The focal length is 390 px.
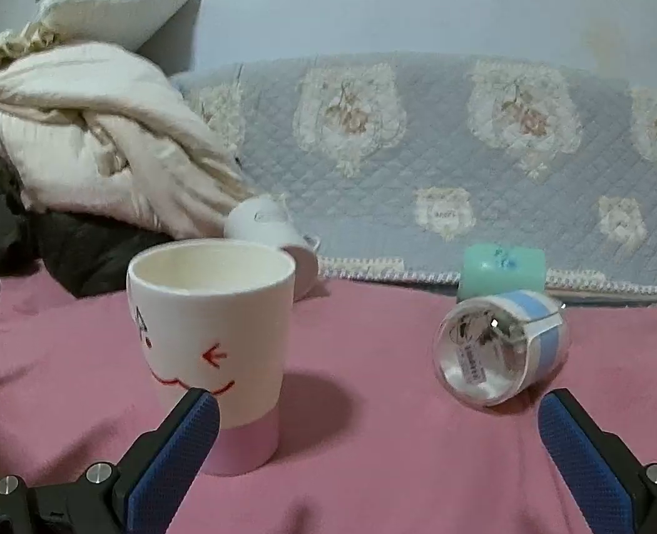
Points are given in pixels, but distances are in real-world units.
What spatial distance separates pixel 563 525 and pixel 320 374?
19.5 cm

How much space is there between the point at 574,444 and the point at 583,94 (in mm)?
635

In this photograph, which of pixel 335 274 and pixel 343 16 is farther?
pixel 343 16

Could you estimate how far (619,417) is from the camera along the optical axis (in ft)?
0.637

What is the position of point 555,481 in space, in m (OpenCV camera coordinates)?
(0.135, 0.132, 0.178)

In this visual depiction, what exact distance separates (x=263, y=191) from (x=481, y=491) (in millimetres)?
578

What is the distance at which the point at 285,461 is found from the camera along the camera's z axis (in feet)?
0.627

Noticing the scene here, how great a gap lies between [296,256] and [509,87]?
447mm

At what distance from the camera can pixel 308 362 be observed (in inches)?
11.41

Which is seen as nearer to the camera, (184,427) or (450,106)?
(184,427)

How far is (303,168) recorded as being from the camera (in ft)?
2.069

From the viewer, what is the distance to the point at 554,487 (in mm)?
173

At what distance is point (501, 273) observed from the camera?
357 millimetres

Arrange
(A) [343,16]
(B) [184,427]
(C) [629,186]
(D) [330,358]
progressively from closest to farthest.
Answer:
(B) [184,427] < (D) [330,358] < (C) [629,186] < (A) [343,16]

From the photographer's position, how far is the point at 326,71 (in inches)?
24.25

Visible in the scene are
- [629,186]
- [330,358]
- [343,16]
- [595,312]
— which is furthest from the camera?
[343,16]

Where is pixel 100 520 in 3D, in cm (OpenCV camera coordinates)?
(-4.7, 4.8, 5.4)

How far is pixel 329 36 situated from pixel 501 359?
0.684 m

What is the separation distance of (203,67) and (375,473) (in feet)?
2.822

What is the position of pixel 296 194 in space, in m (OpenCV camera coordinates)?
(-0.055, -0.120, 0.632)

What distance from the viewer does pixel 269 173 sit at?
0.650 meters

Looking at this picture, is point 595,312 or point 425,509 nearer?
point 425,509

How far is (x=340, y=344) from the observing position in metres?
0.320
